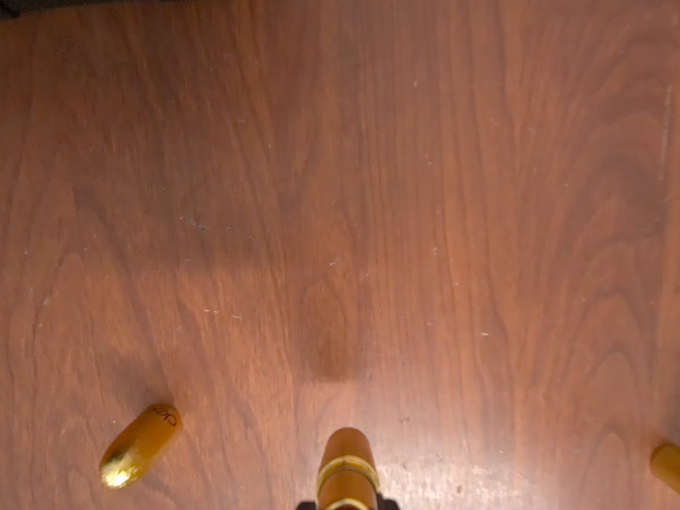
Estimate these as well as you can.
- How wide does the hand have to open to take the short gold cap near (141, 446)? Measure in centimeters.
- 1.8 cm
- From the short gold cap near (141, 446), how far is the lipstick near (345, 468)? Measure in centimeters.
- 9.6 cm
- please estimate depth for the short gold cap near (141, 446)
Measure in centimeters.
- 14.8 cm
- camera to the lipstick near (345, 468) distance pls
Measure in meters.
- 0.097 m
